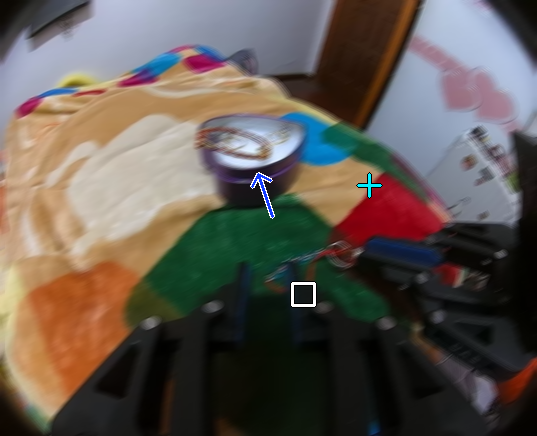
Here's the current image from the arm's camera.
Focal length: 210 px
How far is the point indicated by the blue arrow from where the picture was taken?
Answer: ~137 millimetres
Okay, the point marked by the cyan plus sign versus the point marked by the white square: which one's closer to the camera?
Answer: the point marked by the white square
